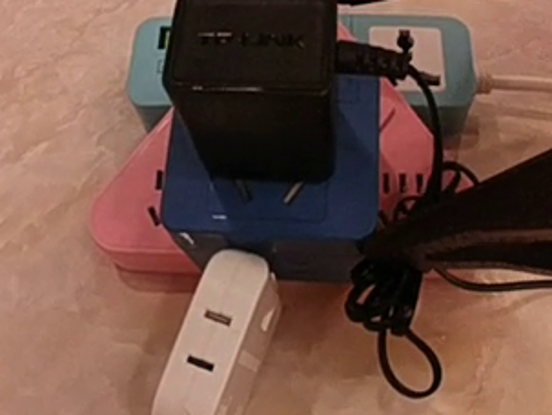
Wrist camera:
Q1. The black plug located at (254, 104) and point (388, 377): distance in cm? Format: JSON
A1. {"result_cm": 12.7}

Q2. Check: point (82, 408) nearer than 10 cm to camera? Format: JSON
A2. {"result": false}

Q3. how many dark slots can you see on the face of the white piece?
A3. two

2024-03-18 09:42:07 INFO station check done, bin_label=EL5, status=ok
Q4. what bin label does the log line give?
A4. EL5

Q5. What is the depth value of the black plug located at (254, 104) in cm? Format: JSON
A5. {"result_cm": 13.3}

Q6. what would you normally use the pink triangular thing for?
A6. plugging in electrical devices

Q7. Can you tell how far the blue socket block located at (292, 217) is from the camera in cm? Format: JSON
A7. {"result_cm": 16.9}

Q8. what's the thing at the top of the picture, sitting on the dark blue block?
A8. it's a black tp-link power adapter.

